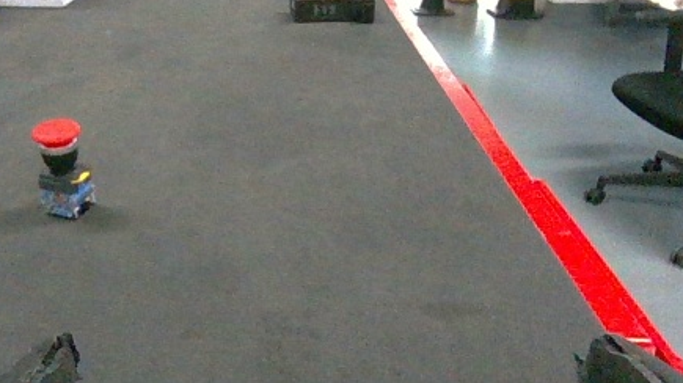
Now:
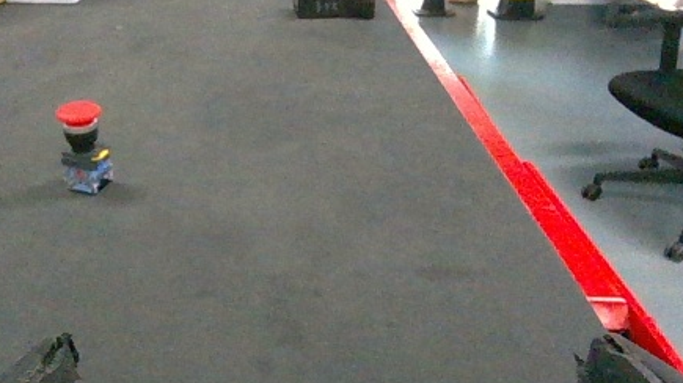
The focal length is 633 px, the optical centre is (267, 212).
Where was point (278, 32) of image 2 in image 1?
[275, 37]
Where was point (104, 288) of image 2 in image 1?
[81, 329]
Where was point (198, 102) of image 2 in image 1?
[189, 114]
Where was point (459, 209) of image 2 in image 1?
[467, 235]
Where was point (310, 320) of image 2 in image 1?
[306, 367]
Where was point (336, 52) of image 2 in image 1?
[335, 59]
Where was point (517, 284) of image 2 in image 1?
[532, 323]
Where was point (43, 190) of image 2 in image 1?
[20, 215]
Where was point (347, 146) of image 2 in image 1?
[347, 163]
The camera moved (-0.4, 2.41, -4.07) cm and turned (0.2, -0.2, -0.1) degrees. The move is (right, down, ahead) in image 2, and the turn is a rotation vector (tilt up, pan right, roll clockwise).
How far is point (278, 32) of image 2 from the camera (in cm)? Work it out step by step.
In image 1: (275, 37)
Lens distortion: small
Without the rotation = (275, 37) rotated by (-0.2, 0.2, 0.1) degrees = (278, 39)
Shift in y = 39 - 32 = 7 px, too small to triangulate
Estimated depth ≈ 107.1 cm
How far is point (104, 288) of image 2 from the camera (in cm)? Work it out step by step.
In image 1: (81, 329)
Lens distortion: small
Without the rotation = (81, 329) rotated by (-0.2, 0.2, 0.1) degrees = (83, 331)
Shift in y = 331 - 288 = 43 px
Pixels from centre = 331 - 212 = 119 px
Depth = (focal length · move down - pixels from centre · move ahead) / shift = (633 · 2.41 - 119 · (-4.07)) / 43 = (1525.53 - (-484.33)) / 43 = 2009.86 / 43 = 46.7 cm
